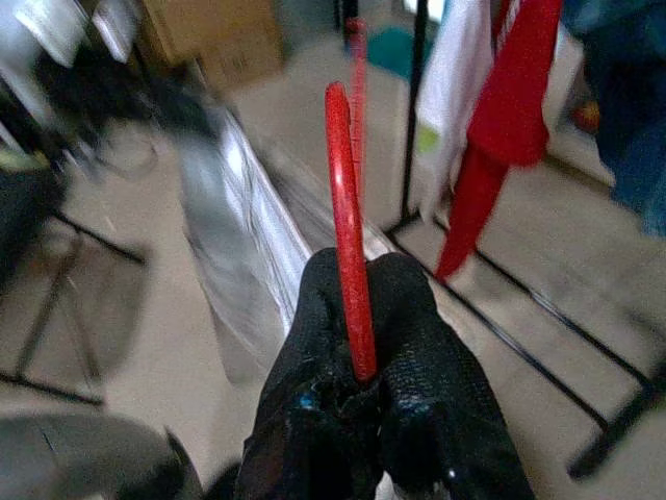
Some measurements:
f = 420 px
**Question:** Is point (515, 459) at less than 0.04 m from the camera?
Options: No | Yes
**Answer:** No

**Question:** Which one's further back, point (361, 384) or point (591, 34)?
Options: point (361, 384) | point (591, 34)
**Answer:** point (591, 34)

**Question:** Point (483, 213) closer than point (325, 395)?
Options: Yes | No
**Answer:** No

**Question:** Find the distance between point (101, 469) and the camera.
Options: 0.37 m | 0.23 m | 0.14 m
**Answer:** 0.37 m

